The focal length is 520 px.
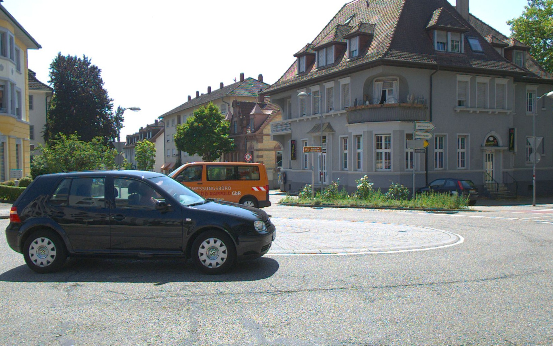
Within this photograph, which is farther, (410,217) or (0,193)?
(0,193)

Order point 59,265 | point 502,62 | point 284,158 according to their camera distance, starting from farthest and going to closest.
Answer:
point 284,158 > point 502,62 > point 59,265

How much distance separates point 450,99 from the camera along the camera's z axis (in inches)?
1370

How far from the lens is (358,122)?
110 ft

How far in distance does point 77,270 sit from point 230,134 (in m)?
51.9

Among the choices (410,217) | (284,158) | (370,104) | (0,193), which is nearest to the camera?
(410,217)

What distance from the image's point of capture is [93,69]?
55.4 meters

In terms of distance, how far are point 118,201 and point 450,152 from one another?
30.0m

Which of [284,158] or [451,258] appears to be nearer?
[451,258]

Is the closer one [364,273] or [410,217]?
[364,273]

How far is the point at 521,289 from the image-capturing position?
6832 mm

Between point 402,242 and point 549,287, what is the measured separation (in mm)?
4251

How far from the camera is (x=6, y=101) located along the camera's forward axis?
34503 millimetres

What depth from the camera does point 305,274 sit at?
24.5 ft

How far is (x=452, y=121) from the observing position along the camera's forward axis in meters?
35.0

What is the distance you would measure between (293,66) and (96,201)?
131 feet

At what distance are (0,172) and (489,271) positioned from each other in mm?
33350

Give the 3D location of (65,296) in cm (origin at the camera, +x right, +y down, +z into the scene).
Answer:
(-256, 143, 632)

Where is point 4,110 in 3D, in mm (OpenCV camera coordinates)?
(-17965, -3905, 34388)

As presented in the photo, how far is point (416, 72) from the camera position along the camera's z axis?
33.6m

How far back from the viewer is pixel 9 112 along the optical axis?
3461cm

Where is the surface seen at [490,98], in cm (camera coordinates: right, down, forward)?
(1489, -494, 3652)

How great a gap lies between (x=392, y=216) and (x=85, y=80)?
42.9 m
